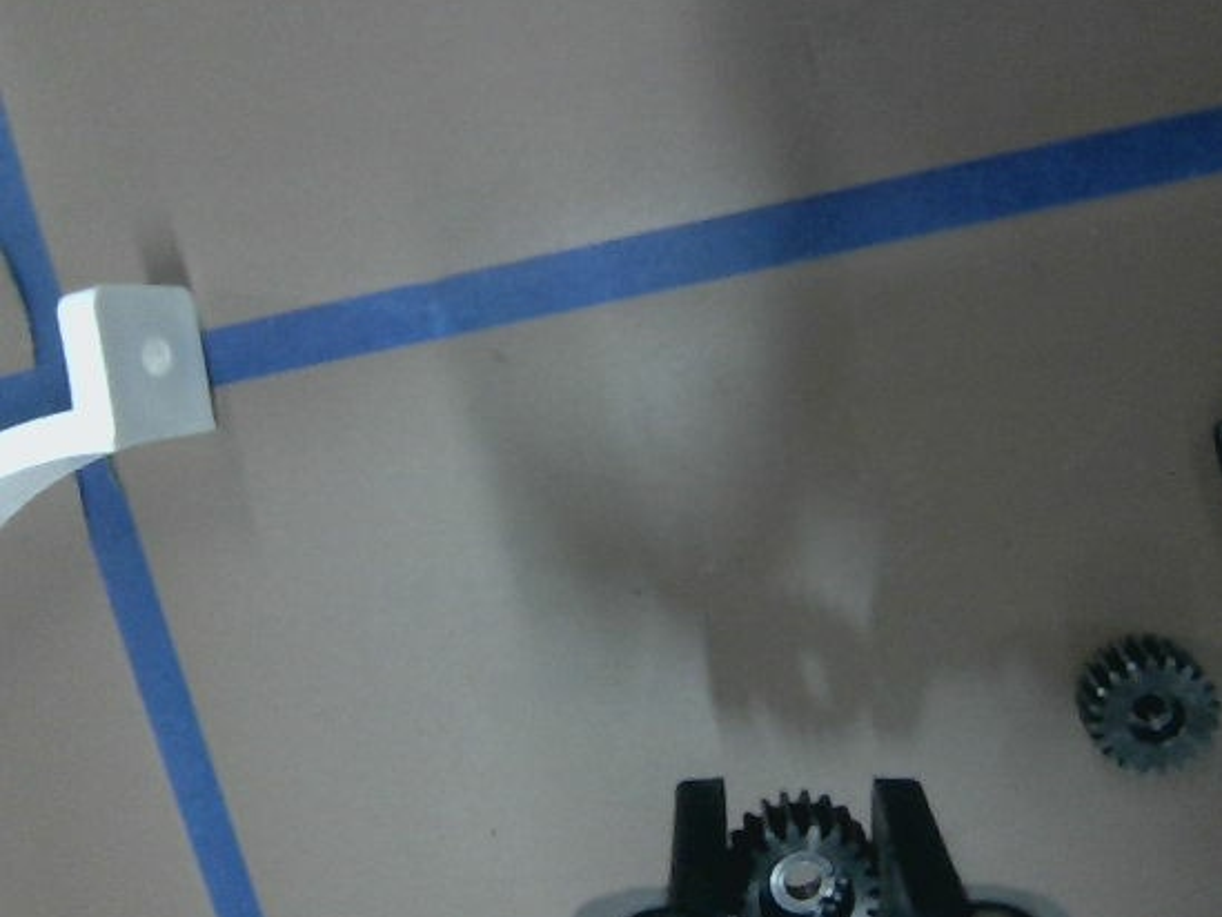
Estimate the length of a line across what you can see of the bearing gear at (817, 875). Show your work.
Real span ≈ 1.8 cm
Edges: (736, 884), (874, 870)
Span in pixels = √((874 - 736)² + (884 - 870)²) = 139 px
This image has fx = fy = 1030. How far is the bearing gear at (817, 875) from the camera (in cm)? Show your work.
Depth = focal length · real span / span in pixels = 1030 · 1.8 / 139 = 13.3 cm
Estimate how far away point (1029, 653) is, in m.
0.182
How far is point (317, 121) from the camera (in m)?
0.171
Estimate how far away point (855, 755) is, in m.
0.188
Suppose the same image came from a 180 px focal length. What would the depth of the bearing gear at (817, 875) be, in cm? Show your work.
Depth = focal length · real span / span in pixels = 180 · 1.8 / 139 = 2.3 cm
